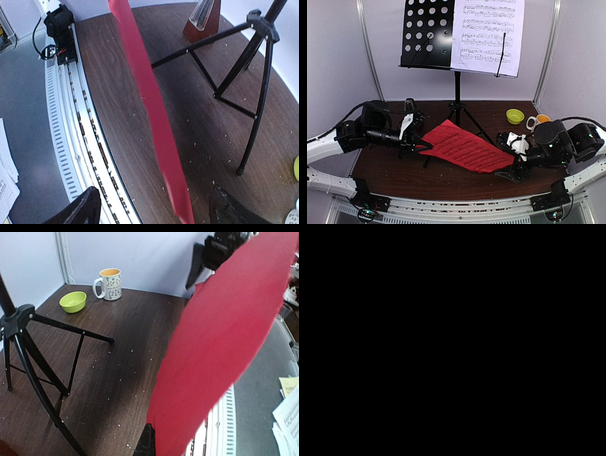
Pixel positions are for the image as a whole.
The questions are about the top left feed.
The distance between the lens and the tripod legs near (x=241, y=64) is 285 millimetres.
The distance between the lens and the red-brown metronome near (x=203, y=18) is 447 millimetres.
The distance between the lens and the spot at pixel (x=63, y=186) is 288 millimetres.
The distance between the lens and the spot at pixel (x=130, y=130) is 365 millimetres.
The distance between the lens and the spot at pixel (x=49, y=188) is 280 millimetres.
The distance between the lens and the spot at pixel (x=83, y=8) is 550 millimetres.
